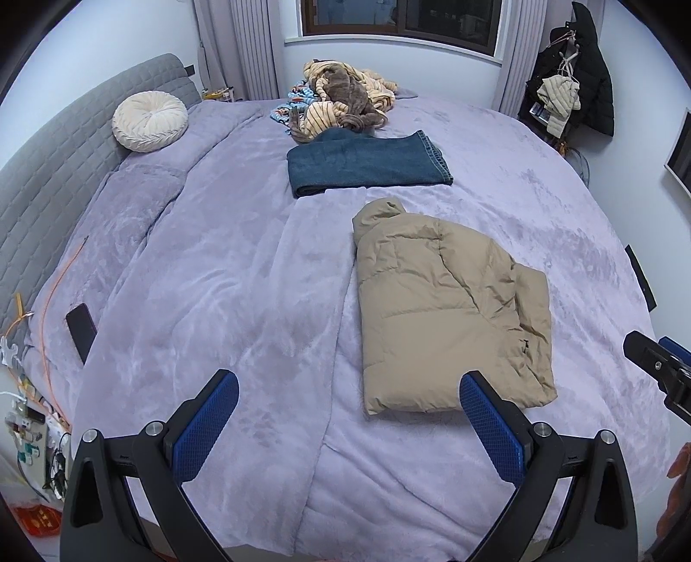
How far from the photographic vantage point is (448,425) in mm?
348

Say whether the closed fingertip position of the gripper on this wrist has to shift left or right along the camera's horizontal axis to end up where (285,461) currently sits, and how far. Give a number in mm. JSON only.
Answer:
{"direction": "left", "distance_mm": 89}

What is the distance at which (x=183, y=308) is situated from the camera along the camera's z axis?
444mm

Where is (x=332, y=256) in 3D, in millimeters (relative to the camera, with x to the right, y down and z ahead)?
(-30, -78, 501)

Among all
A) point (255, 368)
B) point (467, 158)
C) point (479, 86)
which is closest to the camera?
point (255, 368)

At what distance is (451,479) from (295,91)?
1.320m

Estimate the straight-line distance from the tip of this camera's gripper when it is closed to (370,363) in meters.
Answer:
0.206

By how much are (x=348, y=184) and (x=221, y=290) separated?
0.374m

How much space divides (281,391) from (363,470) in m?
0.171

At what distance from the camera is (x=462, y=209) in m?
0.578

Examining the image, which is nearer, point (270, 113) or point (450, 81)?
point (270, 113)

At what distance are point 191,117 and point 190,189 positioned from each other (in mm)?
807

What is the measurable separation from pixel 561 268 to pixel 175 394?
843 millimetres

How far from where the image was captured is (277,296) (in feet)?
1.508

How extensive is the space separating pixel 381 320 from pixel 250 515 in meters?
0.343

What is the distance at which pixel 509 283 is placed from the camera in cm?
37.2

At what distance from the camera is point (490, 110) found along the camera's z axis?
1074mm

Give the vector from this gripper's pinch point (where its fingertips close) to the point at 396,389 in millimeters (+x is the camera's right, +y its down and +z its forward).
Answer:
(57, 73, 170)

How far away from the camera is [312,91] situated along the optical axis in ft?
2.656

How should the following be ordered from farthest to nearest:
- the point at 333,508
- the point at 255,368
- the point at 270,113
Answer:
the point at 270,113 → the point at 255,368 → the point at 333,508

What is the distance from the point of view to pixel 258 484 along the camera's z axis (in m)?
0.299

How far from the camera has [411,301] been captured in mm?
366

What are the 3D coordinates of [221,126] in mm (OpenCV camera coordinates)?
(-558, -757, 908)

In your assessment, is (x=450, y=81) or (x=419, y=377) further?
(x=450, y=81)

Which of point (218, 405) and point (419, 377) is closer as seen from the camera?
point (218, 405)

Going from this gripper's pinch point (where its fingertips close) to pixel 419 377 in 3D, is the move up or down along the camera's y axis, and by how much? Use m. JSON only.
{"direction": "down", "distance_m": 0.059}

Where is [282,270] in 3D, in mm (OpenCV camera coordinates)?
(-122, -51, 485)
